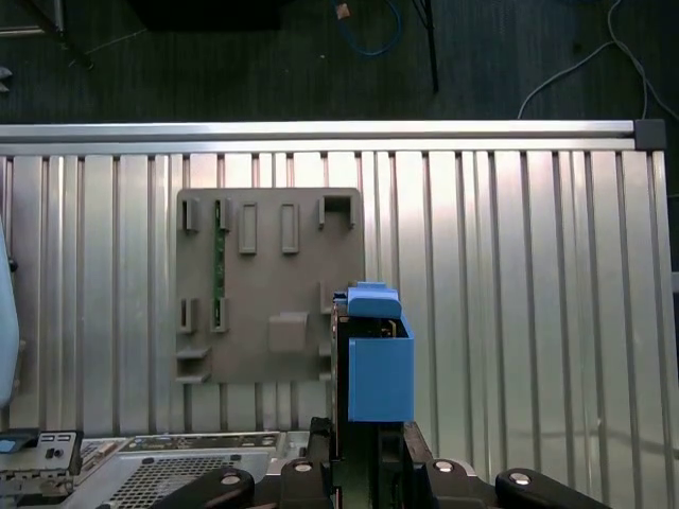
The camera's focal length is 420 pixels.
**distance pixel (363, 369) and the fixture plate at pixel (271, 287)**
35.5 centimetres.

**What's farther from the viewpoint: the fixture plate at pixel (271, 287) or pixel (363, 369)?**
The fixture plate at pixel (271, 287).

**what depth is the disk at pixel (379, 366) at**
12.3 centimetres.

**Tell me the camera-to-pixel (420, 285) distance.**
48.6 centimetres.

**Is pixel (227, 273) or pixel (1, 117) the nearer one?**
Pixel (227, 273).

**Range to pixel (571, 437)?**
48.4 centimetres.

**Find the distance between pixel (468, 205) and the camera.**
49.3 centimetres.

